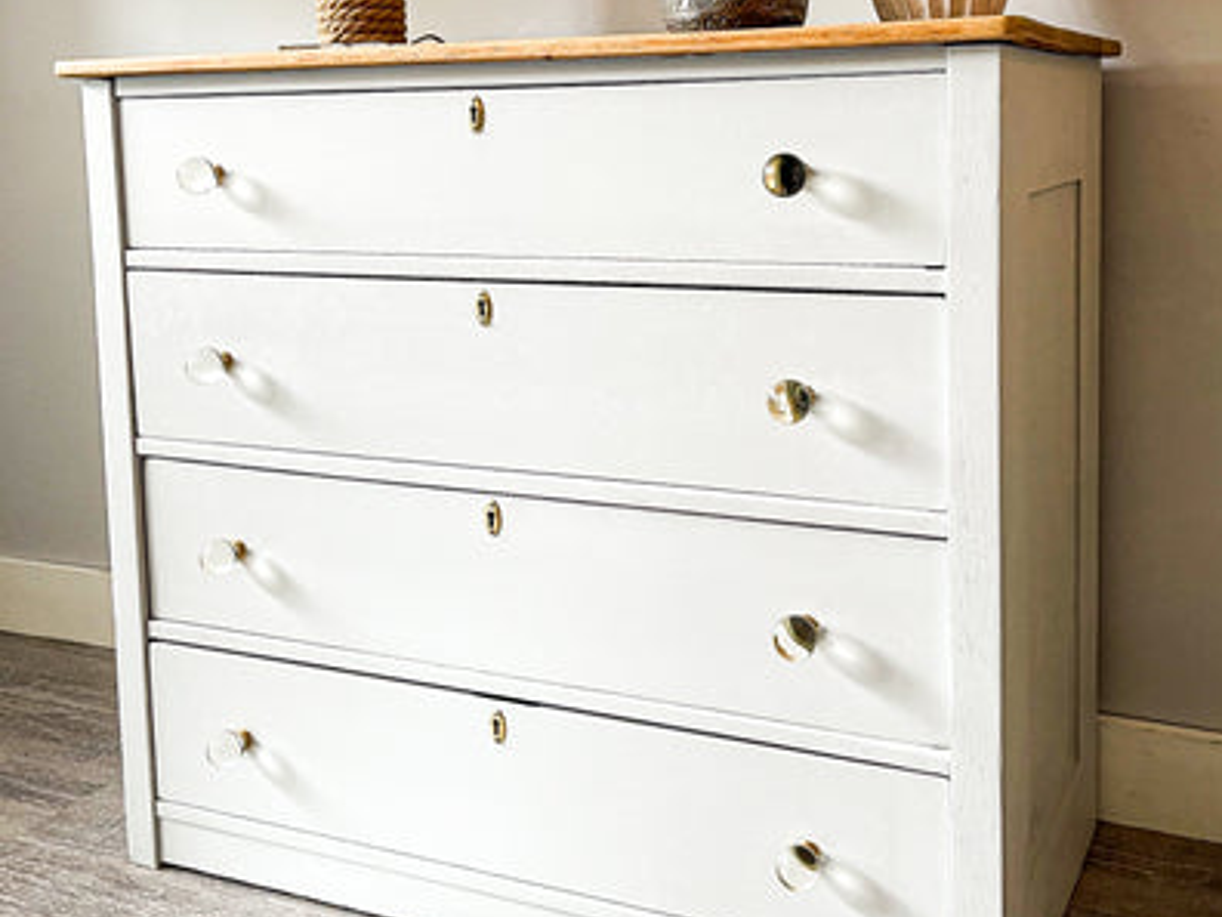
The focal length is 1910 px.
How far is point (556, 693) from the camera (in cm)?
179.4
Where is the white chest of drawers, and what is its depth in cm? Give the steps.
Position in the image: (621, 501)
Edges: (66, 66), (1093, 798)
Apparent size = √((1093 − 66)² + (798 − 66)²) = 1261 px
Actual size ≈ 115.9 cm
Depth = focal length × actual size / apparent size = 1910 × 115.9 / 1261 = 175.6 cm
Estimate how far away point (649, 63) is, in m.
1.692
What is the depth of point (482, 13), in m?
2.314
